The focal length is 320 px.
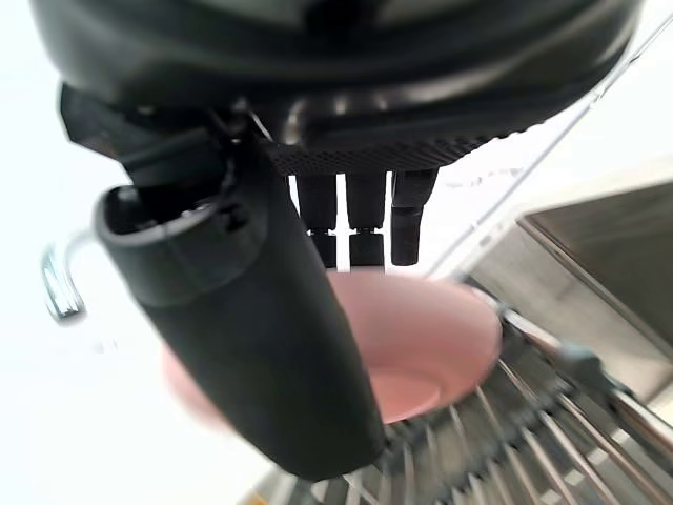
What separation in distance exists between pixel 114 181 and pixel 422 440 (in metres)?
0.638

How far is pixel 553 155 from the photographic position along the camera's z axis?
40.5cm

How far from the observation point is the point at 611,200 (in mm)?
170

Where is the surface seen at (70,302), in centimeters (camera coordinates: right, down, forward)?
(-20.7, 3.4, 23.7)

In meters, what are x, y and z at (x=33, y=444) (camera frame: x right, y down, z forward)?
(-0.638, 0.383, 0.624)

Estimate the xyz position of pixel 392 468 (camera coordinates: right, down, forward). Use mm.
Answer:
(46, 195, 291)

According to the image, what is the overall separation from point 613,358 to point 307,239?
1.091 feet

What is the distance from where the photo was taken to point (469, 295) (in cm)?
11.9

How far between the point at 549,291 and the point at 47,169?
84.5cm

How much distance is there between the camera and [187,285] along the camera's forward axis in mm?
51

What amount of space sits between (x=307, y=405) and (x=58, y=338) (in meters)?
0.767

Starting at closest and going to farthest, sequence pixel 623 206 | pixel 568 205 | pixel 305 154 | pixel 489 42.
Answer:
pixel 489 42 < pixel 305 154 < pixel 623 206 < pixel 568 205

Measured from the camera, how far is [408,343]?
0.355ft

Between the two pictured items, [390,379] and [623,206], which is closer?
[390,379]

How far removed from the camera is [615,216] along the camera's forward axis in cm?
17.9

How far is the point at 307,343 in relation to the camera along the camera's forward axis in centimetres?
6.2

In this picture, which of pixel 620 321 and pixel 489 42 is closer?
pixel 489 42

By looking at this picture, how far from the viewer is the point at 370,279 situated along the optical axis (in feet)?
0.342

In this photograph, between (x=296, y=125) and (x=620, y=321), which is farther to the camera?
(x=620, y=321)

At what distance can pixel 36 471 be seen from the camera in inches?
24.66

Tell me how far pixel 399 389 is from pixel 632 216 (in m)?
0.157

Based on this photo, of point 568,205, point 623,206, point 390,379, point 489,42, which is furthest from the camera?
point 568,205

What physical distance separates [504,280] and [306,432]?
0.267 m
